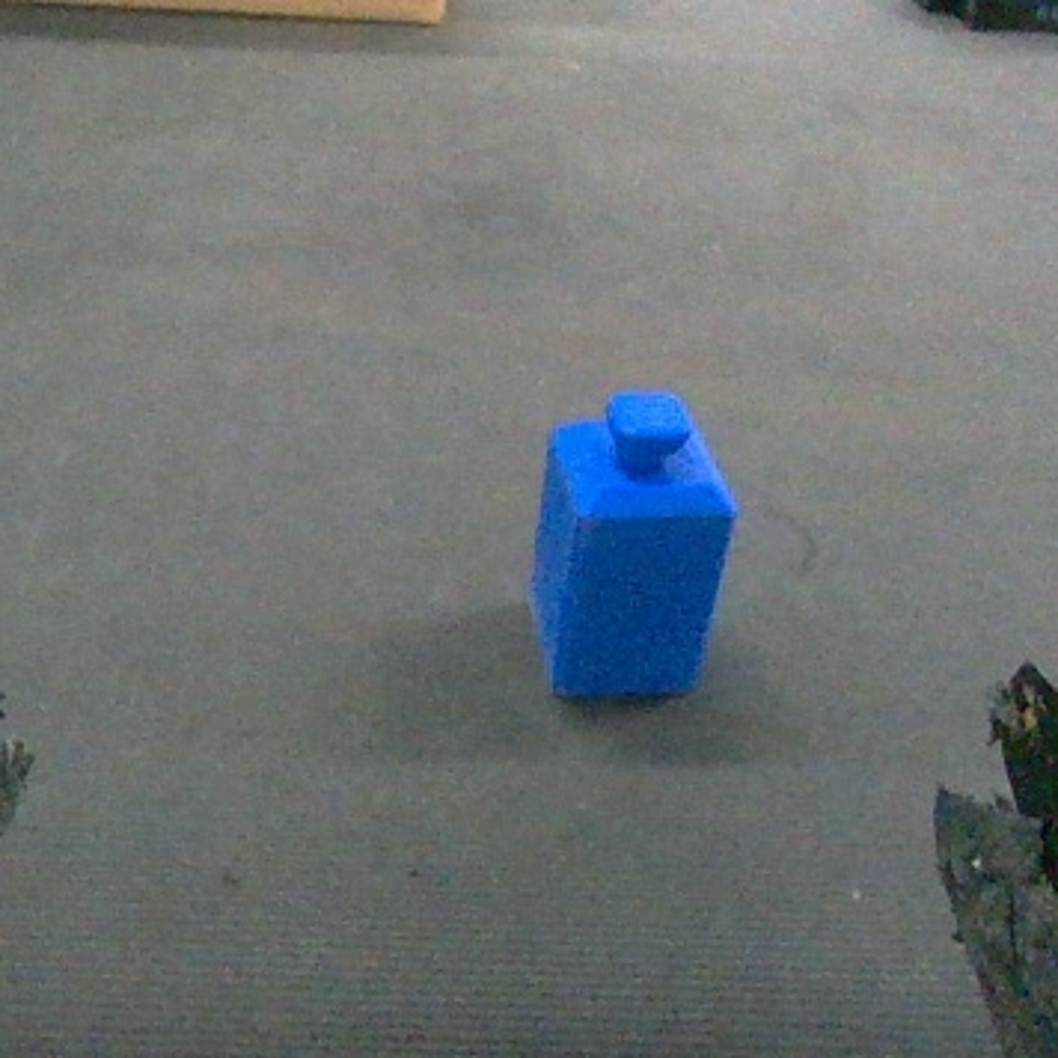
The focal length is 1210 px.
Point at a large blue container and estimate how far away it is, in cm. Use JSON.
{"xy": [637, 506], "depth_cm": 32.9}
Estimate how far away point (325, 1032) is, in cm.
27.7
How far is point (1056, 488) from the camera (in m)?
0.476
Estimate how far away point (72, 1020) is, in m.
0.277
